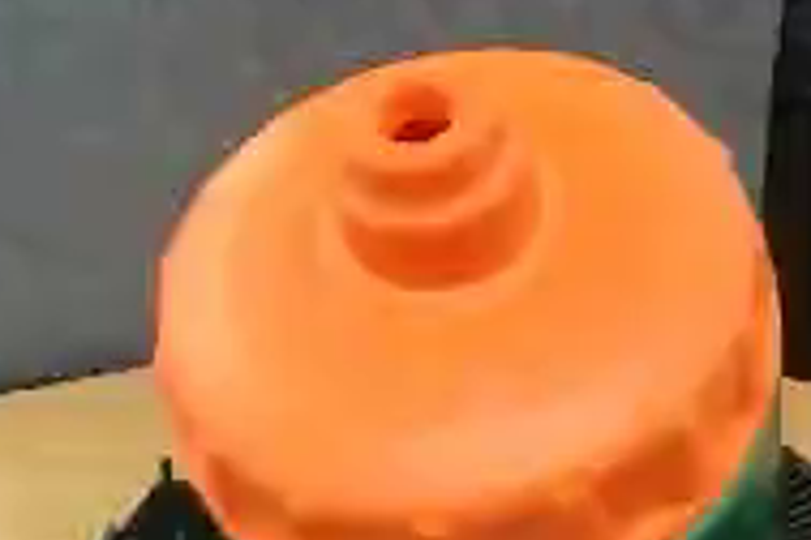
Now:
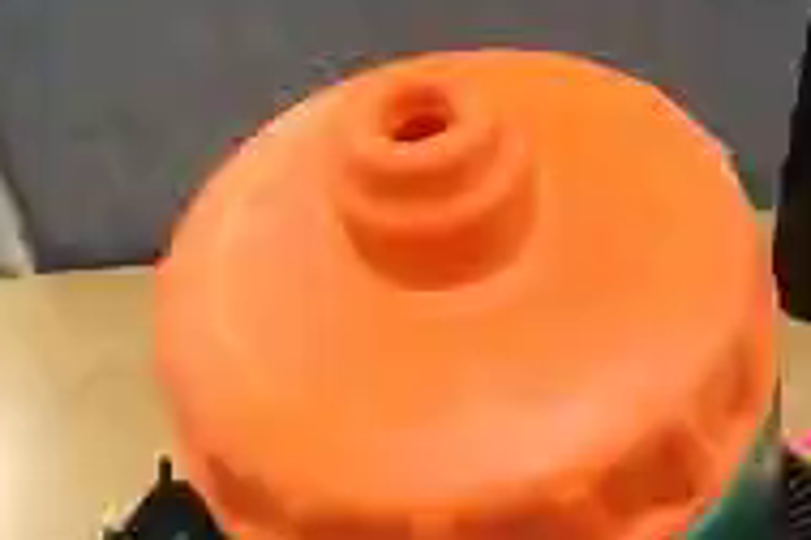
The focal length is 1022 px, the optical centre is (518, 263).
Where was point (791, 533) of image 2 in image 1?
on the gripper
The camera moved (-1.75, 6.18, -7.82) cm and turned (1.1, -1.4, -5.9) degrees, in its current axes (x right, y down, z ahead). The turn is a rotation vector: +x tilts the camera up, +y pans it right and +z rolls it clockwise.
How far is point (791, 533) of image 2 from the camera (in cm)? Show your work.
Same point in image 1: it moves with the camera, so can't triangulate
Depth ~ 15.5 cm
